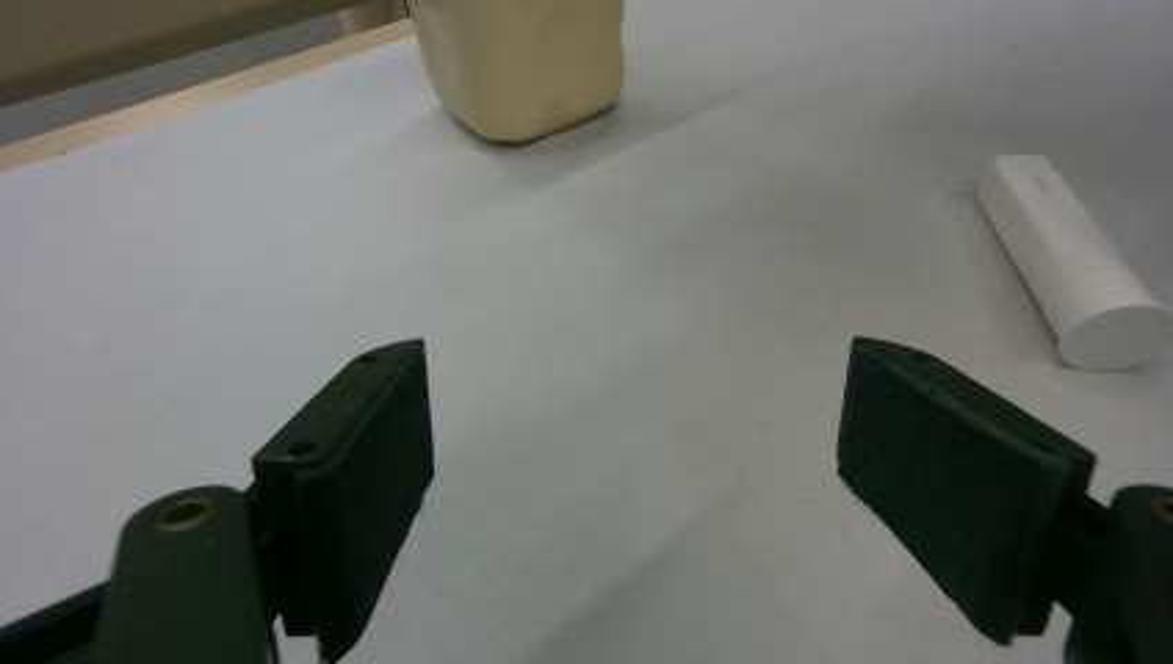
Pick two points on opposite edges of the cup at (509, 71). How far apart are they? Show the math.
True size ≈ 9.7 cm
Endpoints: (427, 71), (623, 71)
Apparent size = 623 − 427 = 196 px
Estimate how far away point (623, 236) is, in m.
0.243
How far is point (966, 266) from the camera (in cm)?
21.8
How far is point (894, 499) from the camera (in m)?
0.086
